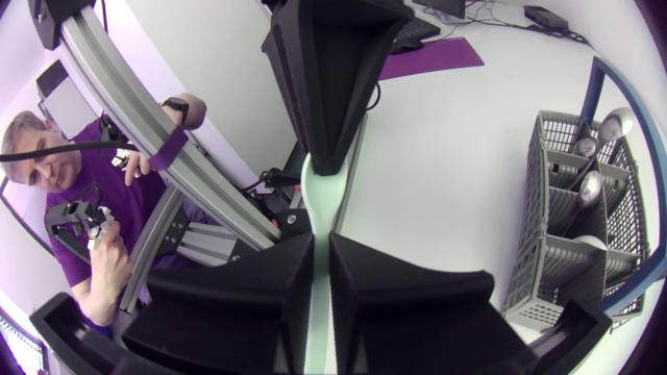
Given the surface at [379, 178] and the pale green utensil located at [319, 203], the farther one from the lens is the surface at [379, 178].
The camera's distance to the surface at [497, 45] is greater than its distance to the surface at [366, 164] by 8.6 cm.
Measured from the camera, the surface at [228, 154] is 146.1 cm away.
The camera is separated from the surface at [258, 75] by 156.2 cm.
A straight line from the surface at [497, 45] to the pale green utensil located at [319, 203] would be 80.3 cm long.
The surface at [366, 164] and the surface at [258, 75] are 144.5 cm apart.
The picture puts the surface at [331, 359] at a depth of 22.4 cm.
